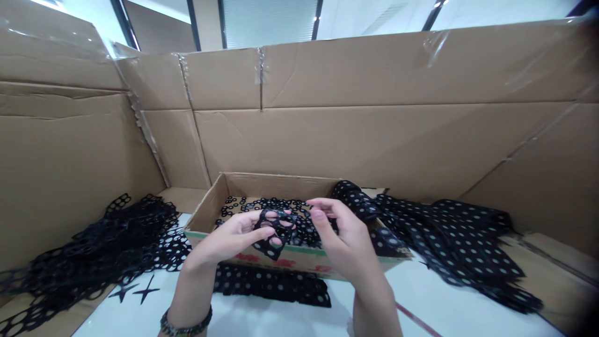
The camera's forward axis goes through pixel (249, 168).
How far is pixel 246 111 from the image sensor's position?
447 millimetres

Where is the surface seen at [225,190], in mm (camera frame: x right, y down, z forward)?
(-92, 114, 564)

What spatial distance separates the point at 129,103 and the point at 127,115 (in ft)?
0.153

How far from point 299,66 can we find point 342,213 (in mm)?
449

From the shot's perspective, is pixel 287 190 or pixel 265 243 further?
pixel 287 190

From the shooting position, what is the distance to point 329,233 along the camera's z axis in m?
0.175

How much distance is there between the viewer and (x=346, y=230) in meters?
0.172

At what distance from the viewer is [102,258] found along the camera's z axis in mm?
332

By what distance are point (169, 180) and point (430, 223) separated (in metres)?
0.926

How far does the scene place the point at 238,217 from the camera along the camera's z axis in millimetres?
214

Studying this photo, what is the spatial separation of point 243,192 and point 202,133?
330 millimetres

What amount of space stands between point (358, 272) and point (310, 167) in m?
0.445

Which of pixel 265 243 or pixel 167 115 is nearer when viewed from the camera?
pixel 265 243

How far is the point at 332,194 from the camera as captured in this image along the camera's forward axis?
19.14 inches

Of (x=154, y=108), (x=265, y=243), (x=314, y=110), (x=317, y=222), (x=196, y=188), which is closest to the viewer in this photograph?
(x=317, y=222)

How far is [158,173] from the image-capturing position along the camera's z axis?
62.7cm

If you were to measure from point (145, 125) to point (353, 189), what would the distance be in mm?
717

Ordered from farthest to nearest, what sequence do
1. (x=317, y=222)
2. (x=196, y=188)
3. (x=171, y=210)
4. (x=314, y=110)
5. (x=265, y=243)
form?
(x=196, y=188) → (x=171, y=210) → (x=314, y=110) → (x=265, y=243) → (x=317, y=222)

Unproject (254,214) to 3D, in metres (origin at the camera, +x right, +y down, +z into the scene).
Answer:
(0.007, 0.092, 0.218)

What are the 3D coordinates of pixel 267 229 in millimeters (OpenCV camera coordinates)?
(26, 117, 211)

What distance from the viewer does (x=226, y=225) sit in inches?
8.09

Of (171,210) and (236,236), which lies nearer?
(236,236)

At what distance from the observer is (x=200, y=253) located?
186 millimetres
